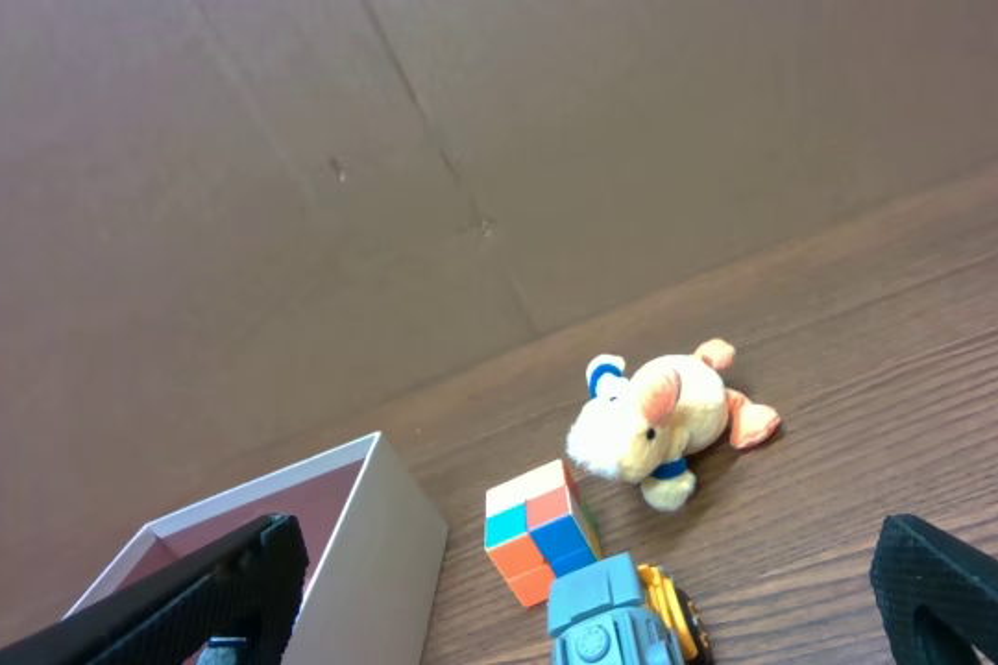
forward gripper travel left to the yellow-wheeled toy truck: 8.0 centimeters.
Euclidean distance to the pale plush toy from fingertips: 22.6 centimeters.
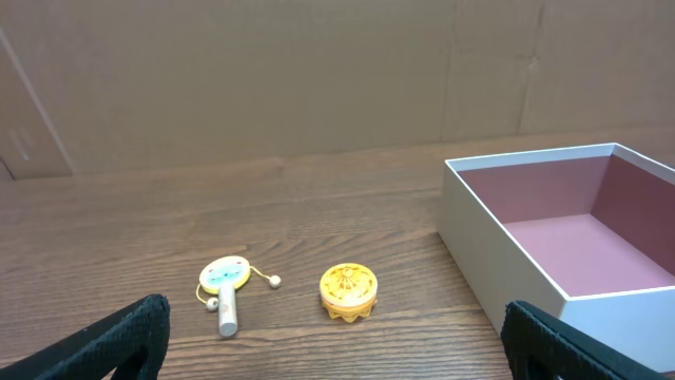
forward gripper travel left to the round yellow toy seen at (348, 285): 16.6 centimeters.
